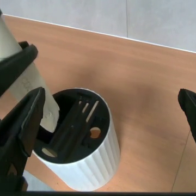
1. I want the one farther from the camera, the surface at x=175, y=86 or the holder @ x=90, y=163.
the surface at x=175, y=86
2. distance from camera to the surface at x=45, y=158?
27.4cm
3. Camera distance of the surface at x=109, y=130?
28.5cm
